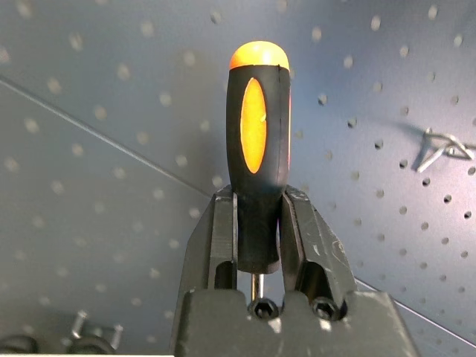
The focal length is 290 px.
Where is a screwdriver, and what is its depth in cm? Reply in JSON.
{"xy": [258, 98], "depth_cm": 10.2}
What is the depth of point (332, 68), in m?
0.166
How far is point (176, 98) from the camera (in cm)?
15.7
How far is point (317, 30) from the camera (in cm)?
15.9
